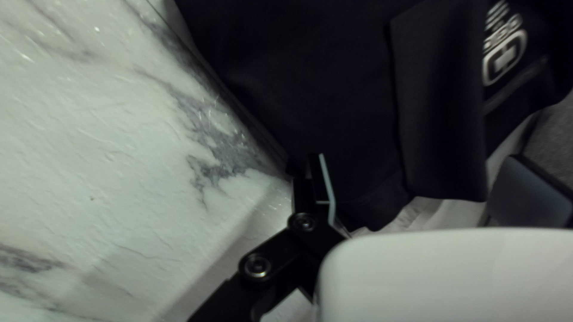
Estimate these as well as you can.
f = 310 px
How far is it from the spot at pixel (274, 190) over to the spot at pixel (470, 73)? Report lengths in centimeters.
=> 13.0
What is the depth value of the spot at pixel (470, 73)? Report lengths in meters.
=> 0.175
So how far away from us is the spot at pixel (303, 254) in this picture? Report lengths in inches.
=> 4.0
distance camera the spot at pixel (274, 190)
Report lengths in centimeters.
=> 19.7
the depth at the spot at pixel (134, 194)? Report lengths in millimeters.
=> 165
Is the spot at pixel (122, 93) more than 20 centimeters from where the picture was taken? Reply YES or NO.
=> NO.
